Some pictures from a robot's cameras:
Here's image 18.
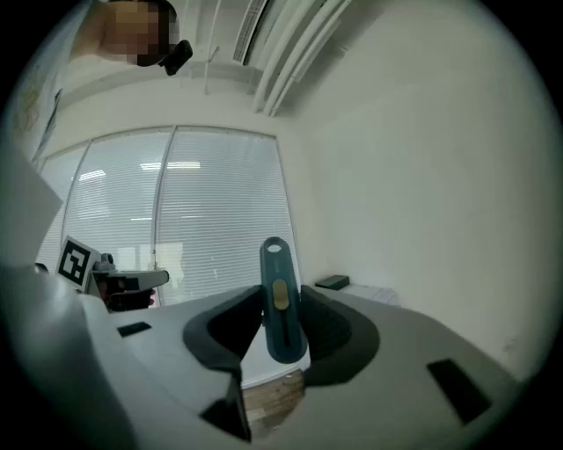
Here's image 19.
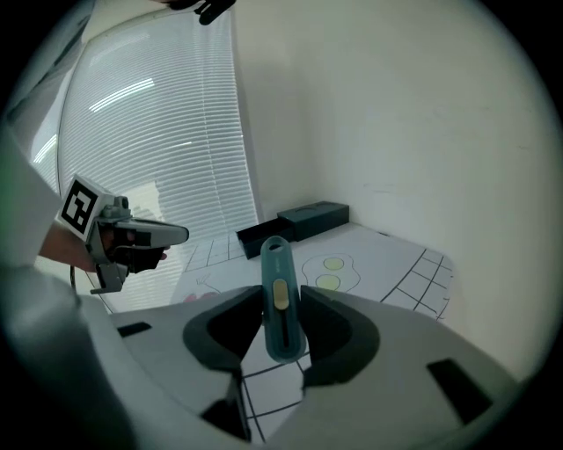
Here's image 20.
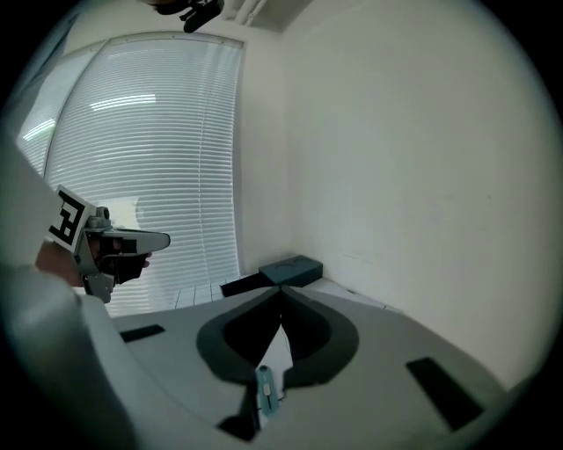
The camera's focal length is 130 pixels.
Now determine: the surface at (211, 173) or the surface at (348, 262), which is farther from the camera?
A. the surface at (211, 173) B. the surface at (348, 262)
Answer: A
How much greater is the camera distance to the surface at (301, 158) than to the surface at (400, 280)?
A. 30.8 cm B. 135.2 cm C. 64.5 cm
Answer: A
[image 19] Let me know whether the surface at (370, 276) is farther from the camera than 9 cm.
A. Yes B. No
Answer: A
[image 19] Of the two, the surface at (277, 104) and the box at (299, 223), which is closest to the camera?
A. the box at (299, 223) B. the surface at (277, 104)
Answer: A
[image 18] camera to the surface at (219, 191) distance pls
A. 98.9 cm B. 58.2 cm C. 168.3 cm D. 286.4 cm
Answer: A
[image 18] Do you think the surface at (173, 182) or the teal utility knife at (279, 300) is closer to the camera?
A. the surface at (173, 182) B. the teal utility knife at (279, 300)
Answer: B
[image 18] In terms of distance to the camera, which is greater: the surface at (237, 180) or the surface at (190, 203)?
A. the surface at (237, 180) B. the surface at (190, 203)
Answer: A
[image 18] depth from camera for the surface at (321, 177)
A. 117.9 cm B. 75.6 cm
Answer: A
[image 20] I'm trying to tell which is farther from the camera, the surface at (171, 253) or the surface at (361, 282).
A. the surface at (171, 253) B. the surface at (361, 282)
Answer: A
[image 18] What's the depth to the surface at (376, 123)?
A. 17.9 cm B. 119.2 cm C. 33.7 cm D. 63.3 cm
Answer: D
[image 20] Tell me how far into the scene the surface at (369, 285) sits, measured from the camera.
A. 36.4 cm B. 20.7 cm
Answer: A
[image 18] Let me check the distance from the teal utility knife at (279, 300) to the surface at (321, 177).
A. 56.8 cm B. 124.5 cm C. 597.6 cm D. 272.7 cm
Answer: B
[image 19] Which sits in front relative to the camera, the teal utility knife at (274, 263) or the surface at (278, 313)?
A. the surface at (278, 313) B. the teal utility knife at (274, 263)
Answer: A
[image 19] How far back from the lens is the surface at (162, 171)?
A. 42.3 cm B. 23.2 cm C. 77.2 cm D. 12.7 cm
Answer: A
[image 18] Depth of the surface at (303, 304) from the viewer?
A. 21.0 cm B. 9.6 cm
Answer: B
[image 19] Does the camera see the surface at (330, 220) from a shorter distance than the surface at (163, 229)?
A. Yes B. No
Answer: B
